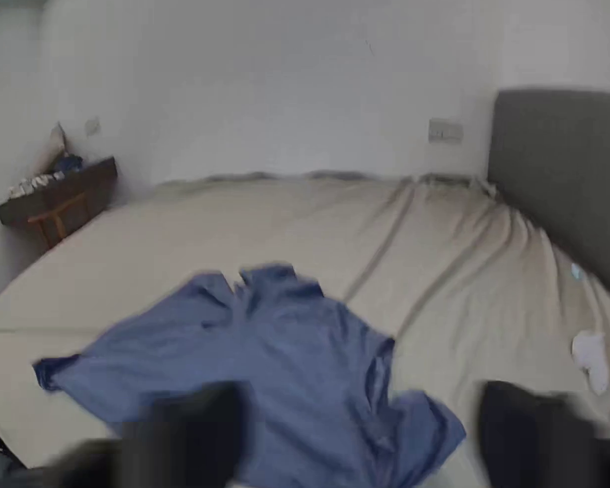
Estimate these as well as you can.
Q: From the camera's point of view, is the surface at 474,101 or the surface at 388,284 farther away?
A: Farther: the surface at 474,101
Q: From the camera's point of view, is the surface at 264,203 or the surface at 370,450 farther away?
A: Farther: the surface at 264,203
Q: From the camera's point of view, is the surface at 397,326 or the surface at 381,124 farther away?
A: Farther: the surface at 381,124
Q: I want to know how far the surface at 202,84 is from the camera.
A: About 1.323 m from the camera.
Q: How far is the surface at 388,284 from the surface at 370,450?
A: I get 0.356 m.
